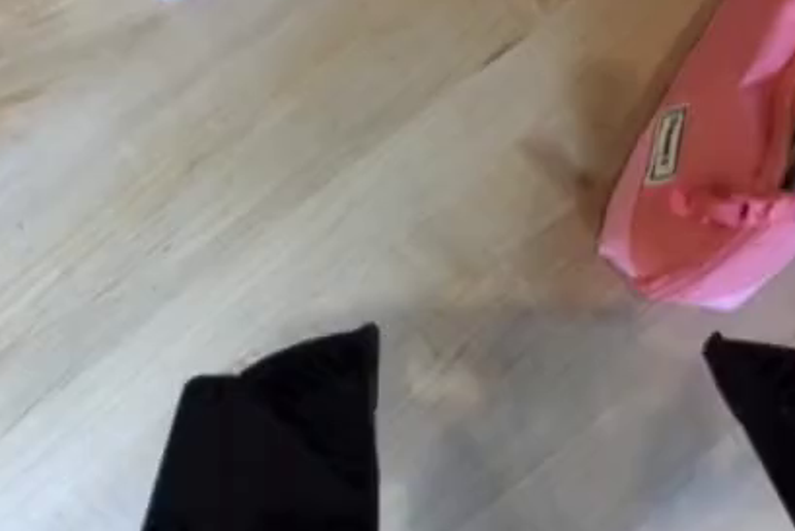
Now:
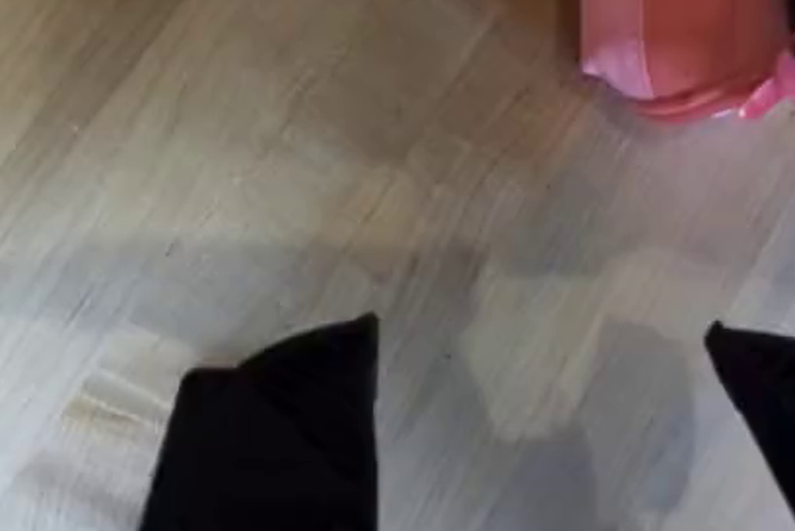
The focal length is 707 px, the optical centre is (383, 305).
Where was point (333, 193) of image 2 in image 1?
[430, 286]
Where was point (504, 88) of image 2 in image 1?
[575, 244]
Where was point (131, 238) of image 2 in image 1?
[296, 280]
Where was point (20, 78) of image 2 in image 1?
[265, 168]
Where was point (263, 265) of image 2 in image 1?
[370, 320]
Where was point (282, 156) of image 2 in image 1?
[404, 253]
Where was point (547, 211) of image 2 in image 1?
[579, 339]
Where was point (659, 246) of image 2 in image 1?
[663, 390]
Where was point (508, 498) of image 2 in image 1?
[484, 530]
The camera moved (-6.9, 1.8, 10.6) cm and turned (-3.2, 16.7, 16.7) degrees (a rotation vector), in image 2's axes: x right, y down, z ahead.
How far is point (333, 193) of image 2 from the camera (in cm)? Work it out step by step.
In image 1: (430, 286)
Lens distortion: small
Corrected for the turn = (430, 286) rotated by (3.2, -16.7, -16.7) degrees = (210, 263)
Disparity in x = 210 - 333 = -123 px
Pixels from centre = 210 - 383 = -173 px
Depth = (focal length * move right - pixels from centre * move ahead) / disparity = (707 * (-6.9) - (-173) * 10.6) / (-123) = (-4878.3 - (-1833.8)) / (-123) = -3044.5 / (-123) = 24.8 cm
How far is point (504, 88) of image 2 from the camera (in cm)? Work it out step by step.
In image 1: (575, 244)
Lens distortion: small
Corrected for the turn = (575, 244) rotated by (3.2, -16.7, -16.7) degrees = (337, 185)
Disparity in x = 337 - 504 = -167 px
Pixels from centre = 337 - 383 = -46 px
Depth = (focal length * move right - pixels from centre * move ahead) / disparity = (707 * (-6.9) - (-46) * 10.6) / (-167) = (-4878.3 - (-487.6)) / (-167) = -4390.7 / (-167) = 26.3 cm
